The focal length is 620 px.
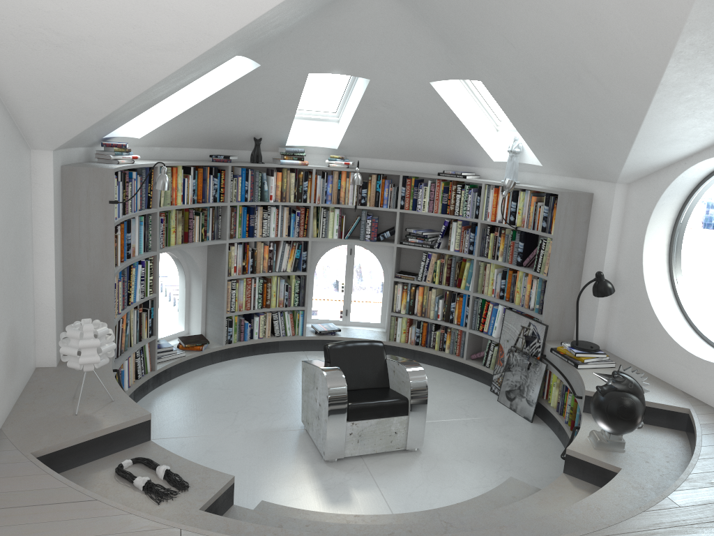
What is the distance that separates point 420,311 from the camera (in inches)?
266

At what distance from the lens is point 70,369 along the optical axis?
4236 millimetres

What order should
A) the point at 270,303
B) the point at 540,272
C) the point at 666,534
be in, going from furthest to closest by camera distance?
1. the point at 270,303
2. the point at 540,272
3. the point at 666,534

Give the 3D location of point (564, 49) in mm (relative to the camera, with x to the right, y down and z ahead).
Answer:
(1262, -1217, 3759)

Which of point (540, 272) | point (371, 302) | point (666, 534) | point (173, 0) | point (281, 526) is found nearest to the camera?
point (173, 0)

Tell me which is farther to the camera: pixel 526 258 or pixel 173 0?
pixel 526 258

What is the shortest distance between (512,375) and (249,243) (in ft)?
9.86

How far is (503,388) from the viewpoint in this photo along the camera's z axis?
19.4 feet

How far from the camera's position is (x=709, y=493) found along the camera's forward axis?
3254 millimetres

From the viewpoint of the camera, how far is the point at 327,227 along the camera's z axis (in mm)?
6773

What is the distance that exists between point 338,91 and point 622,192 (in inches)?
587

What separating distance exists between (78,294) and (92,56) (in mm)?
2131

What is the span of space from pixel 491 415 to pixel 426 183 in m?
2.49

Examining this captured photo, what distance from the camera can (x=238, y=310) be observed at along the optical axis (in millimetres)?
6488

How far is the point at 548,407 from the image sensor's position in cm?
549

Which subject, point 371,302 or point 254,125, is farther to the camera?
point 371,302

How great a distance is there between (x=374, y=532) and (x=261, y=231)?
3.82 m

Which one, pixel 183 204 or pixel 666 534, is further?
pixel 183 204

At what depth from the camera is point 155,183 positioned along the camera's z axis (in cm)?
450

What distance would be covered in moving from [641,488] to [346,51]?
3929 mm

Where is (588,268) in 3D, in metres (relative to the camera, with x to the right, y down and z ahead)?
(2.08, 0.17, 5.56)

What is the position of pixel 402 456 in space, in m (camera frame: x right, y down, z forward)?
(0.35, 1.60, 4.77)

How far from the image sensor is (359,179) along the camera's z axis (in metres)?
6.32
